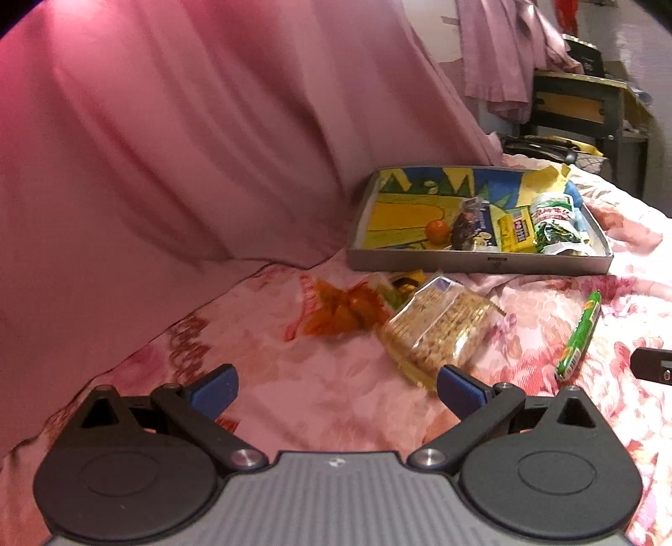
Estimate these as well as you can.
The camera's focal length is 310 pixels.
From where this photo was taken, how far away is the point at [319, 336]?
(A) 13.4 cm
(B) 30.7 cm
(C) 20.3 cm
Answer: (B)
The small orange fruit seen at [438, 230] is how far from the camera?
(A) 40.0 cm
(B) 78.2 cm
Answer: (A)
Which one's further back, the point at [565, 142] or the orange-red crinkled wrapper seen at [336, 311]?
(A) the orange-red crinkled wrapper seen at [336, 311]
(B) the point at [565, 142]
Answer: (B)
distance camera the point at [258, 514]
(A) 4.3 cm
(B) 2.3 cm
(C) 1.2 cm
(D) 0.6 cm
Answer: (A)
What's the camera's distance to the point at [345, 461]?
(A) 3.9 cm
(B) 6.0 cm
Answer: (B)
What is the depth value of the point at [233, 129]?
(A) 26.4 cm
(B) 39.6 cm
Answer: (B)
